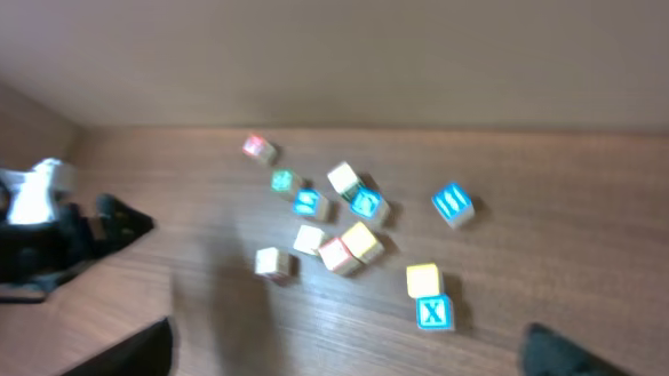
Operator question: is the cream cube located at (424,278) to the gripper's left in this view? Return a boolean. False
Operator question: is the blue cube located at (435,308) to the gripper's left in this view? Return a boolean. False
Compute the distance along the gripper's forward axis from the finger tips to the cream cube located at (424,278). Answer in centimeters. 23.1 cm.
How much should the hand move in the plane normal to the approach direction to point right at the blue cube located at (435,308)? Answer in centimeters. 8.0 cm to the right, 16.4 cm down.
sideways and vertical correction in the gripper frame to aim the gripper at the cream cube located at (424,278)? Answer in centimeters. 7.3 cm to the right, 14.7 cm down.
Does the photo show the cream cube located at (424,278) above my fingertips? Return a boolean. True.
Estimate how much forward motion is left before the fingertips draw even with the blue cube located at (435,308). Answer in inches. 8.2 in.
